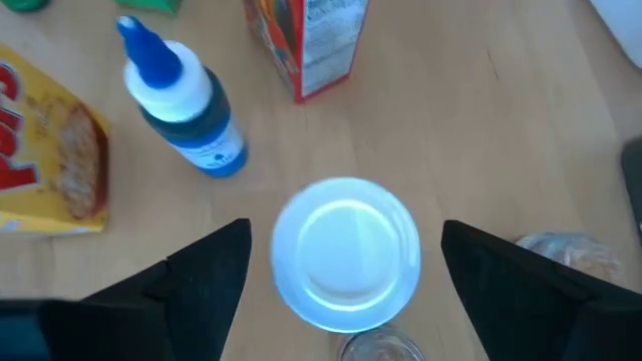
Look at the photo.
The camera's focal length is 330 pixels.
**Question:** If the hand sits mid-frame, which side of it, left or right, has more room to spare because of the blue-capped bottle at (175, 88)?
**Answer:** right

**Question:** Someone sees this photo reflected in a mirror. Which half, right or left, should they look at to find the orange carton at (52, 129)?
**Answer:** right

